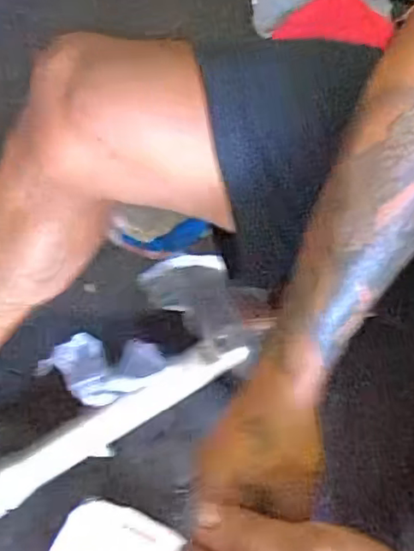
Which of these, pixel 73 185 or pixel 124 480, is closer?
pixel 73 185

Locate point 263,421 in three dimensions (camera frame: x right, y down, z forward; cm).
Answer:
(3.4, 8.6, 35.5)

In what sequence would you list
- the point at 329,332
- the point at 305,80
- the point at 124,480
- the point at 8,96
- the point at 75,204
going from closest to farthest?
the point at 329,332
the point at 305,80
the point at 75,204
the point at 124,480
the point at 8,96

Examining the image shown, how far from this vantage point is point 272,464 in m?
0.350

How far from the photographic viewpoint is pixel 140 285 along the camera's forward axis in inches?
27.42

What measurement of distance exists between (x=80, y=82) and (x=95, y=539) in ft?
1.613

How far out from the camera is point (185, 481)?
677 millimetres

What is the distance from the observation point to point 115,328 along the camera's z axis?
681 millimetres

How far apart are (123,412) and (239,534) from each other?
0.356 metres

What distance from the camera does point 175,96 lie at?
37.6cm

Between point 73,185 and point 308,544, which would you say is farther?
point 73,185

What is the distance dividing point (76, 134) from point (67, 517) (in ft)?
1.456

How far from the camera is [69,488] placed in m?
0.650

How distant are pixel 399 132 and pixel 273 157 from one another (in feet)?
0.359

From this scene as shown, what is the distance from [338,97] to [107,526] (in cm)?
50.4

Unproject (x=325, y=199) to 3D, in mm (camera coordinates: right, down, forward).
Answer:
(72, -47, 346)

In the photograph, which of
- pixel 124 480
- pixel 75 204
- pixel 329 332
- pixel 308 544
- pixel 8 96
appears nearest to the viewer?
pixel 308 544

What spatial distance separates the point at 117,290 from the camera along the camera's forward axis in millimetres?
701

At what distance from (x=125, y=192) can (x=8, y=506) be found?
1.317 feet

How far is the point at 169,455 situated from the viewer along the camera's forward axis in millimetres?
686

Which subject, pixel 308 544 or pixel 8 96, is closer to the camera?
pixel 308 544

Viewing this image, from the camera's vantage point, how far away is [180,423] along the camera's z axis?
0.700m

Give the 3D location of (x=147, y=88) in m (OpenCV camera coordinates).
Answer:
(-0.039, -0.125, 0.369)
